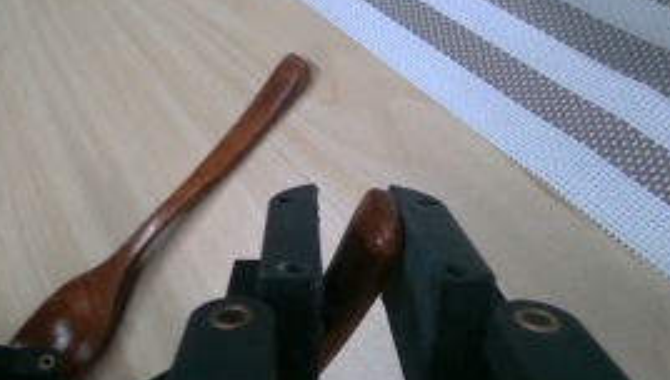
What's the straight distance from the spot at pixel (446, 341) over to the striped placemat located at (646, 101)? 114 mm
